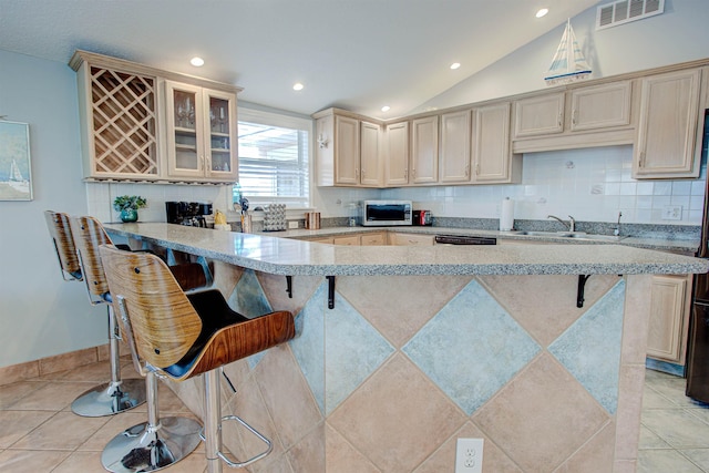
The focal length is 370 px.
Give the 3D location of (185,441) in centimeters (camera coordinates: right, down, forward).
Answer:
(-90, 109, 199)

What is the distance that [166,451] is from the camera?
188 cm

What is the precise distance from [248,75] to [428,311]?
2.86 m

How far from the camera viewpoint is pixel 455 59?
3752 millimetres

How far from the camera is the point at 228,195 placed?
143 inches

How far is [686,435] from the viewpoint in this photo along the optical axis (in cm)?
206

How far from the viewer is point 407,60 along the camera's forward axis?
3.57m

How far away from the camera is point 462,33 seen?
3.34 metres

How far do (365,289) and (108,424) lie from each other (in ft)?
6.43

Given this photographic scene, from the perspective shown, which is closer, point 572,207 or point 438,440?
point 438,440

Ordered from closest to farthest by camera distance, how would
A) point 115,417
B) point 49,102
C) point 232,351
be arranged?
point 232,351 → point 115,417 → point 49,102

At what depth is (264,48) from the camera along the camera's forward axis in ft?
9.68

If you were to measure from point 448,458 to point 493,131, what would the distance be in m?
3.28

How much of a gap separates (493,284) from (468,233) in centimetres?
262

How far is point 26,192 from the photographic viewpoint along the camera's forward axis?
2600mm

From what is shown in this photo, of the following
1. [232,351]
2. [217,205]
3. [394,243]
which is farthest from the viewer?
[394,243]

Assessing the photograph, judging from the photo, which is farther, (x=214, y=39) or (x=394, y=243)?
(x=394, y=243)

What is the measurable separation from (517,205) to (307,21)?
272cm

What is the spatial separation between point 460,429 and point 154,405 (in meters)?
1.44

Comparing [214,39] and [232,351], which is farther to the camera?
[214,39]

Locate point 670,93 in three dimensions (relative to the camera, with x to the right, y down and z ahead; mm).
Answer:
(2410, -1089, 2838)

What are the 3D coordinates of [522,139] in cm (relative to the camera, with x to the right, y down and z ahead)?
(163, -95, 362)

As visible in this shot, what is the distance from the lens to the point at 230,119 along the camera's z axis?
3.27 m
